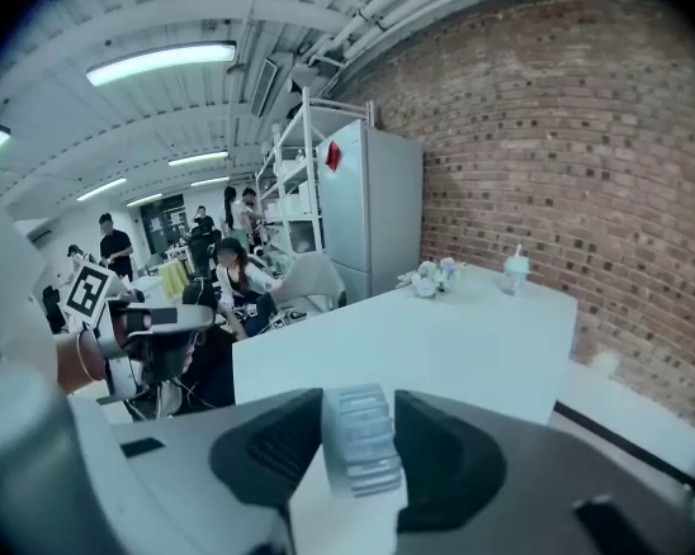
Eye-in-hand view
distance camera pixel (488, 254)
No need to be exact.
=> Maybe 100 centimeters.
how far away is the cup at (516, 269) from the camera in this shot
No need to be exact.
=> Approximately 58 centimeters.
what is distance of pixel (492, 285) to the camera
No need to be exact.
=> I'd estimate 71 centimeters.
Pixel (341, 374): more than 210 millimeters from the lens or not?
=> yes
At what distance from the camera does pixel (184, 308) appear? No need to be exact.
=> Somewhere near 19 centimeters.
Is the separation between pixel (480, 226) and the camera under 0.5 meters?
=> no
